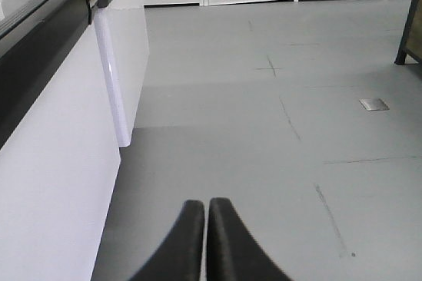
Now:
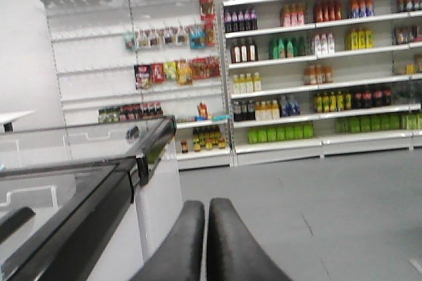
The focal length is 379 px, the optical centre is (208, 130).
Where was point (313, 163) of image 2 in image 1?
[286, 7]
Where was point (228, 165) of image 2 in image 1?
[198, 4]
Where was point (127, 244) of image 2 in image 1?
[88, 67]
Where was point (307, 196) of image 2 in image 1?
[275, 40]
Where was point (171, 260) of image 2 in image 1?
on the gripper
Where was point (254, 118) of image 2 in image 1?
out of view
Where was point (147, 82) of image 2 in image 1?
out of view
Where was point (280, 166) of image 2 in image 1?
[251, 9]
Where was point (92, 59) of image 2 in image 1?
out of view
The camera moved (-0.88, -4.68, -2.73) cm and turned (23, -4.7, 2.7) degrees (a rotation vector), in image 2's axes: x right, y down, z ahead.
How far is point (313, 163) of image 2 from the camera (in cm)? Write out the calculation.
Match in image 1: (286, 7)
Lens distortion: small
With the camera's turn undone = (286, 7) rotated by (-23, 4.7, -2.7) degrees = (313, 158)
Disparity in y = 158 - 163 = -5 px, too small to triangulate
Estimated depth ≈ 382.6 cm
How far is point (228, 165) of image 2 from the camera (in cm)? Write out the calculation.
Match in image 1: (198, 4)
Lens distortion: small
With the camera's turn undone = (198, 4) rotated by (-23, 4.7, -2.7) degrees = (227, 160)
Disparity in y = 160 - 165 = -5 px, too small to triangulate
Estimated depth ≈ 406.7 cm
